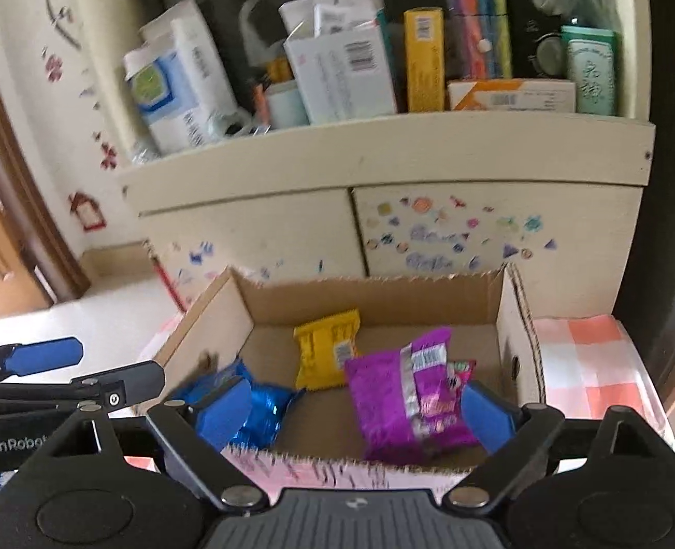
Query: distance from camera to the yellow snack packet at (326, 355) in centimetres? Roughly is fine.
Result: I'd say 34 cm.
Query: Can you estimate how far the open cardboard box at (515, 334) is from point (518, 291) in centimetres? Roughly is fine.
Result: Close to 4 cm.
Query: What's the camera depth reading for the pink checked cloth at (594, 371) in centimetres? Roughly is fine.
Result: Its depth is about 29 cm.
Query: What is the distance between the camera and point (178, 412) in centimetres? Roughly is fine.
Result: The camera is 9 cm from point (178, 412).
Query: The blue snack packet at (264, 411) — depth in centimetres? Roughly is fine.
Result: 28 cm or so.
Query: I'd like the distance from the camera to the open cardboard box at (515, 334). Give it in centimetres. Roughly is fine.
Result: Approximately 28 cm.
Query: Give me the range from the camera to the purple snack packet at (408, 396). Give it in centimetres. Roughly is fine.
Result: Depth: 25 cm.
Query: which of point (409, 45) and point (209, 300) does the camera see from farther away
Result: Point (209, 300) is further away.
